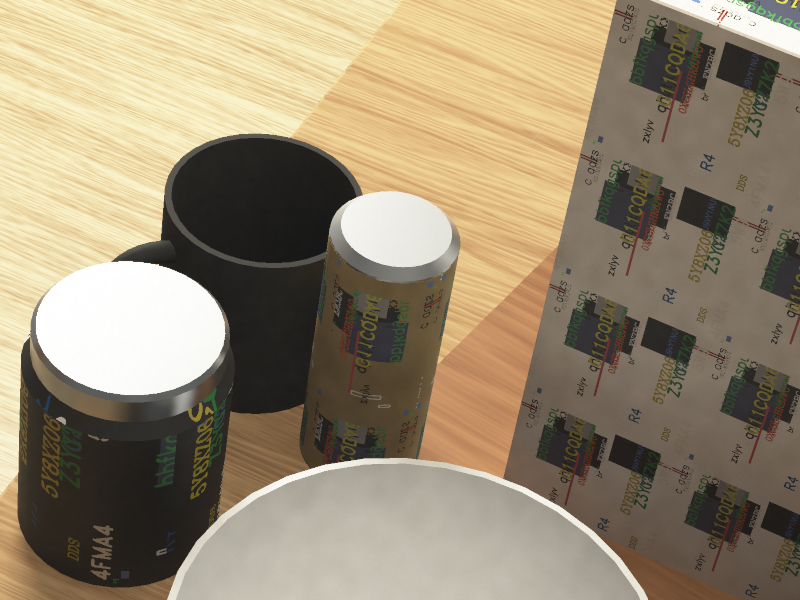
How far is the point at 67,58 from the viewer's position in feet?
7.263

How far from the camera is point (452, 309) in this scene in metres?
1.117

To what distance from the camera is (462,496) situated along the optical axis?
37.26 inches

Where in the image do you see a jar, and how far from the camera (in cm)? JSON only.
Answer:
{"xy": [123, 422], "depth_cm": 90.4}

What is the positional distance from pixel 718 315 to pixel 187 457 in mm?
214

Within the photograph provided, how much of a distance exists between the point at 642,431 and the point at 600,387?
1.02 inches

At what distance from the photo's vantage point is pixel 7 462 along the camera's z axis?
184.9 cm

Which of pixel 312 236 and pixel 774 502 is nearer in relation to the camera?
pixel 774 502

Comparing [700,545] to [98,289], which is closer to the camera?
[98,289]

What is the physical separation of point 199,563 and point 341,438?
0.403 feet

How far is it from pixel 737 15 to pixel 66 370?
284 millimetres

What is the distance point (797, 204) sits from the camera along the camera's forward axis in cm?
87.0

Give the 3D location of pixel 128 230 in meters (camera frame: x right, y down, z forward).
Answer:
(-0.236, -0.060, 2.056)

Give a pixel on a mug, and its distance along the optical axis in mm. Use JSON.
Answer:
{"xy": [262, 223], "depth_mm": 1085}

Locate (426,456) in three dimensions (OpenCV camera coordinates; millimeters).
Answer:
(12, 69, 1046)

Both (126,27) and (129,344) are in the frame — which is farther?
(126,27)

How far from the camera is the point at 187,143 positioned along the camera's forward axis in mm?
2149

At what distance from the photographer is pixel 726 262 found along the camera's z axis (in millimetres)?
902

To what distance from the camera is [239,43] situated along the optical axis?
226.3 cm
